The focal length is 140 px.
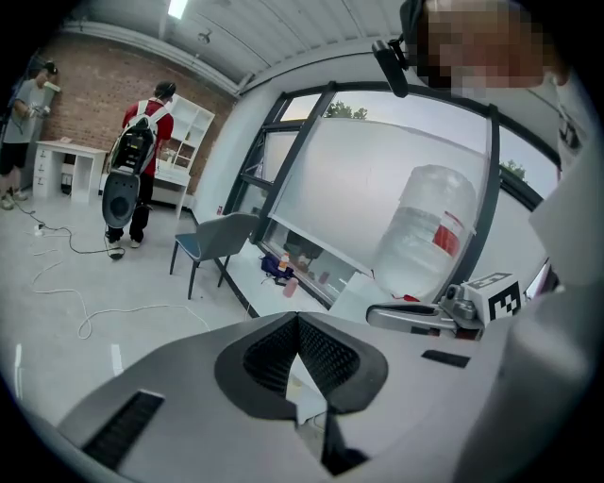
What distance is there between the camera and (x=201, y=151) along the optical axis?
220.8cm

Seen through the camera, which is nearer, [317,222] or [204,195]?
[317,222]

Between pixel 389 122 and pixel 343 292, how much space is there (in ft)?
4.928

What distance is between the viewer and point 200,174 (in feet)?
7.951

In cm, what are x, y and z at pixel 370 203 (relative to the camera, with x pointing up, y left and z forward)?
(28.7, -55.0, 102.1)

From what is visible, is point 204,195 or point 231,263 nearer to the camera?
point 231,263

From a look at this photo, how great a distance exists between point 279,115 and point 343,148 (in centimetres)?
148.4

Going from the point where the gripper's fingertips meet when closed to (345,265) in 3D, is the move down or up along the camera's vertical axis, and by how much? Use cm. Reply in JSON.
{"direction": "down", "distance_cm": 15.3}

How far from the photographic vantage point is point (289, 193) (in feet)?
4.946

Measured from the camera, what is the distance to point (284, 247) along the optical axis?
1508 millimetres

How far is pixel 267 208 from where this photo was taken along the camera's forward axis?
1.559 m

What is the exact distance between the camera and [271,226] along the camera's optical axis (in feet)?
5.388

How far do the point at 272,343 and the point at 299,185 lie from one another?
4.933 ft

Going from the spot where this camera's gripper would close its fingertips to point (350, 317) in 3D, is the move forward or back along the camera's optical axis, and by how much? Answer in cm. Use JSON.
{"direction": "forward", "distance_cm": 26.9}

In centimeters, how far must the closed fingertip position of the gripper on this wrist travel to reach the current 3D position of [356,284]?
38.8

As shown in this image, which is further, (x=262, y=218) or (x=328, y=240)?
(x=262, y=218)

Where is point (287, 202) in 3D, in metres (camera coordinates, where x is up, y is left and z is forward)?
(0.412, 0.131, 1.513)

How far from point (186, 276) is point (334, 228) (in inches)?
57.35

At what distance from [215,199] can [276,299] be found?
5.960 ft

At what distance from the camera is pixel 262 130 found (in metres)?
1.856

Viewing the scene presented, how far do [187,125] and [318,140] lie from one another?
235.7 cm

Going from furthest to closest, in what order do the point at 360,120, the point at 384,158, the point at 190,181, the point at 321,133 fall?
the point at 190,181
the point at 321,133
the point at 360,120
the point at 384,158

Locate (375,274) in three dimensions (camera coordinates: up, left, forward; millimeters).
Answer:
(-120, -260, 450)

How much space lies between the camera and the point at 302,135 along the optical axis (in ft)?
4.522

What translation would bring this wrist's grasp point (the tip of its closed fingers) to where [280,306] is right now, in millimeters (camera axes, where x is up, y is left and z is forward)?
(-417, 141, 848)

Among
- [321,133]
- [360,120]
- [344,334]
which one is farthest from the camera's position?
[321,133]

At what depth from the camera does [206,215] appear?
1996 millimetres
